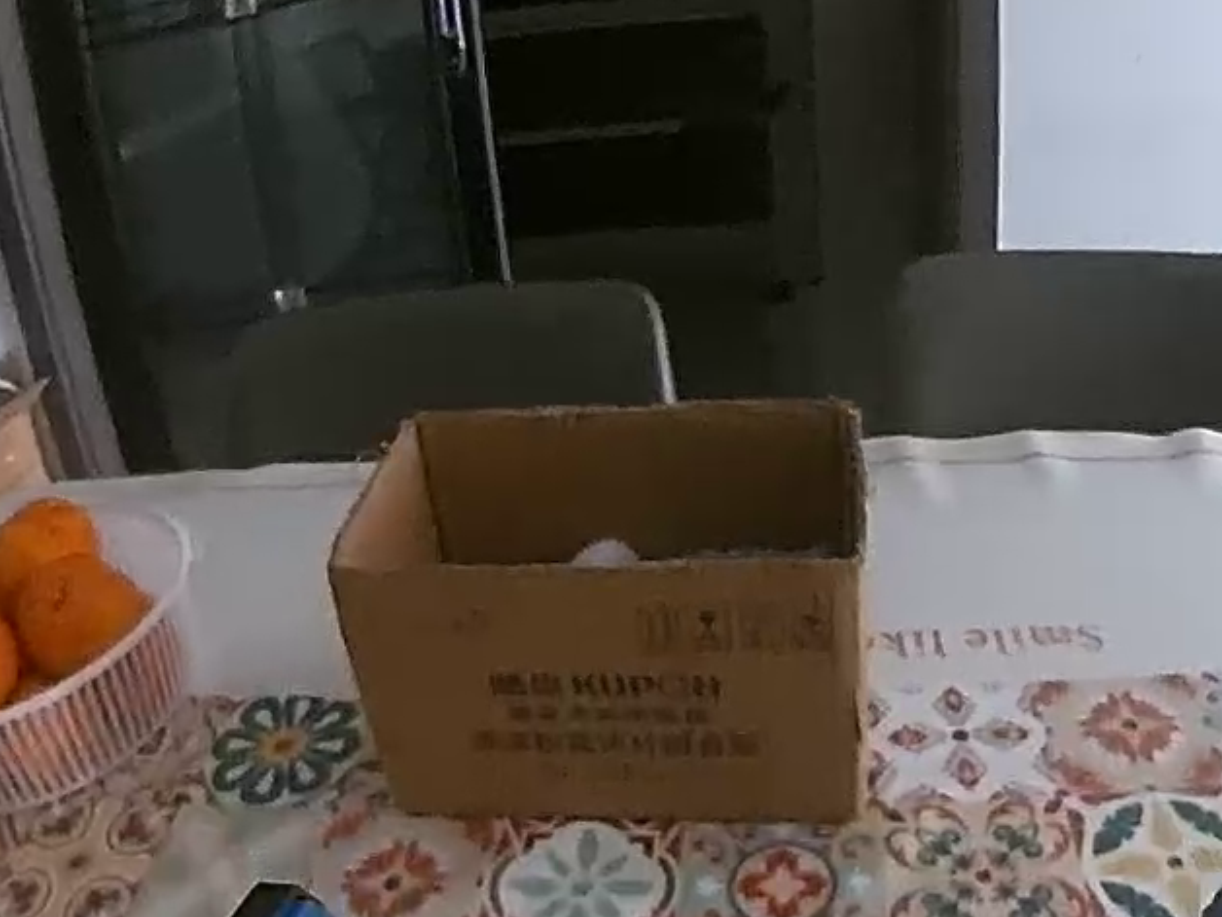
The true width of the cardboard box @ <685, 684> is 9in.
